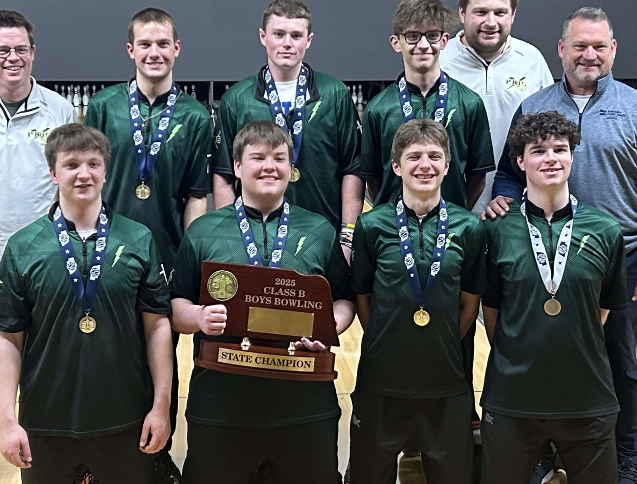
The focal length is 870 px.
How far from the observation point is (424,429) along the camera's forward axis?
102 inches

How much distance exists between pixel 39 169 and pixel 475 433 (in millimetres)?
1721

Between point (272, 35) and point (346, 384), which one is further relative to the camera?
point (346, 384)

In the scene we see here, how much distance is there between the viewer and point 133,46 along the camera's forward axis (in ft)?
9.07

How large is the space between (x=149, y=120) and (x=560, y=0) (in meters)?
7.27

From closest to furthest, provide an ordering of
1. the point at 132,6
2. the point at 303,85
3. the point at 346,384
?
1. the point at 303,85
2. the point at 346,384
3. the point at 132,6

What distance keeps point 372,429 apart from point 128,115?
1.24m

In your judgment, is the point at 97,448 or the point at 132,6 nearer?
the point at 97,448

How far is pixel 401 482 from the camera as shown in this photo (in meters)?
2.95

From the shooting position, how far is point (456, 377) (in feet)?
8.49

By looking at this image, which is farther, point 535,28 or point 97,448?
point 535,28

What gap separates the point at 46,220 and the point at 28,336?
34 cm

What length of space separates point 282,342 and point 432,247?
0.52 meters

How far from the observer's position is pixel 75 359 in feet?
7.94

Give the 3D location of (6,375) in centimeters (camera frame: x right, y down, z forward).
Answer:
(-87, 37, 242)

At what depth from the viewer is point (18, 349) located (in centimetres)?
247

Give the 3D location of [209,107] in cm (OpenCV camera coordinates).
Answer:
(-112, -138, 892)

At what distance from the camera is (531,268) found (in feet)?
8.29

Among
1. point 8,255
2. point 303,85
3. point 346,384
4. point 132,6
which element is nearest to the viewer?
point 8,255

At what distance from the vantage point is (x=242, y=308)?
2.41 meters

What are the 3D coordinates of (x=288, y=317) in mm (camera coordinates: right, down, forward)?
(-83, 210, 2408)

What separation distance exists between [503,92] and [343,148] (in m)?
0.61

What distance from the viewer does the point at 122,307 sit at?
2.44m
